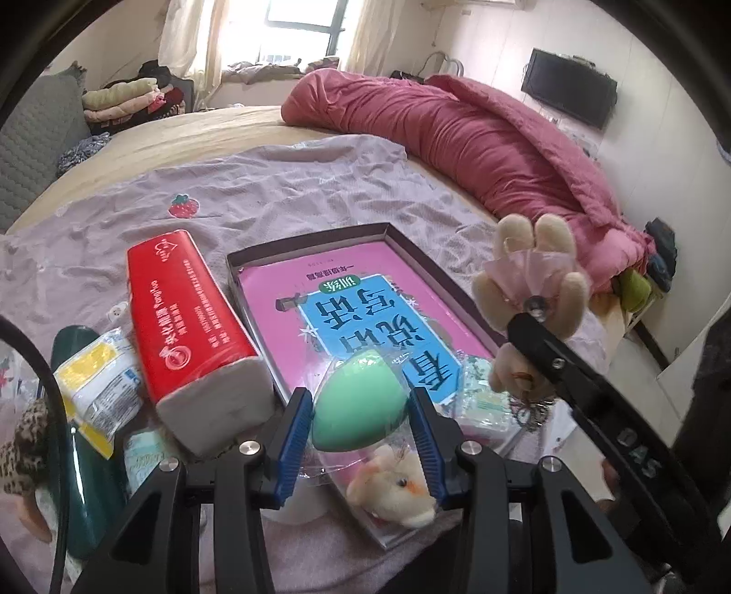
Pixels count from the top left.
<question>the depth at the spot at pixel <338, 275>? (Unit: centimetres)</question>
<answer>approximately 32.5 cm</answer>
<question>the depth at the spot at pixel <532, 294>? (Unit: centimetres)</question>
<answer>approximately 13.0 cm</answer>
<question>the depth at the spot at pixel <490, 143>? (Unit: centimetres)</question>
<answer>approximately 54.4 cm</answer>
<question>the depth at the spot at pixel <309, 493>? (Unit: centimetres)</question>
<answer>approximately 17.1 cm</answer>
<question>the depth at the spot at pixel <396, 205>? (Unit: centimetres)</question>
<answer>approximately 47.0 cm</answer>
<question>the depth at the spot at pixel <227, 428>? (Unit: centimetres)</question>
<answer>approximately 17.3 cm</answer>
